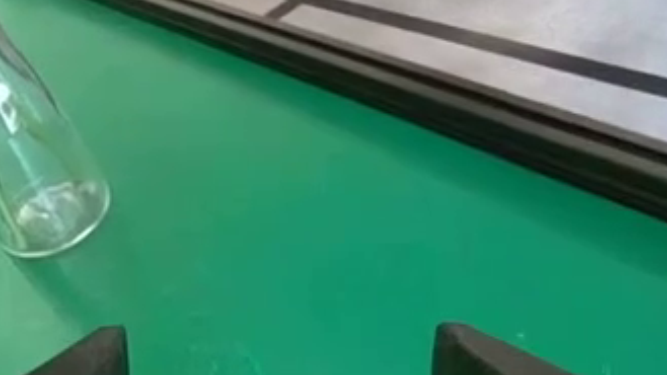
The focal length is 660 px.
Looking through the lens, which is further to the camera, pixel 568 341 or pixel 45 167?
pixel 45 167

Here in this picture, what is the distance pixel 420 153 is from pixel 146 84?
0.173 m

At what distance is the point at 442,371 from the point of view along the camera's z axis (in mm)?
106

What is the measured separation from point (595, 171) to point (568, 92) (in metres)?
1.488

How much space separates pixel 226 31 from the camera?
0.391 metres

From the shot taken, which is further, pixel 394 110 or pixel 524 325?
pixel 394 110

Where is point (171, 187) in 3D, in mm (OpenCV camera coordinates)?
(-78, 0, 310)

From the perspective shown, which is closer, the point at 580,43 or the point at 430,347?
the point at 430,347

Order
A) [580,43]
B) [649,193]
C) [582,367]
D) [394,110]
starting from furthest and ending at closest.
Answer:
[580,43] → [394,110] → [649,193] → [582,367]

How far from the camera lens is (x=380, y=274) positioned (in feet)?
0.842

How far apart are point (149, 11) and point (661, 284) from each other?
0.343 meters

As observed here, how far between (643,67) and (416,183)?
160.0 centimetres

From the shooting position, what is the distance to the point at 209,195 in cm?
30.2

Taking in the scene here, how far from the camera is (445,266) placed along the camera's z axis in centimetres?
25.6

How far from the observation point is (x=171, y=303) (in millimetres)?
256

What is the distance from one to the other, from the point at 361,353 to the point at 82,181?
0.486 ft

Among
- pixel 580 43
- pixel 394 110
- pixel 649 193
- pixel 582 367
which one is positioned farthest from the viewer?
pixel 580 43

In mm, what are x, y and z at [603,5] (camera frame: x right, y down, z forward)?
(695, -476, 1944)

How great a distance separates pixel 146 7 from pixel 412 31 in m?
1.596

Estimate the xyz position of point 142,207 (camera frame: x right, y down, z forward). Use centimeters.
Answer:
(-9.0, 0.9, 30.1)

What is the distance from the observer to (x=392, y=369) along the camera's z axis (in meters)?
0.224

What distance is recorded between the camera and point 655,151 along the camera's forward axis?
266mm

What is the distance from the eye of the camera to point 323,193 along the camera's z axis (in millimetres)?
294
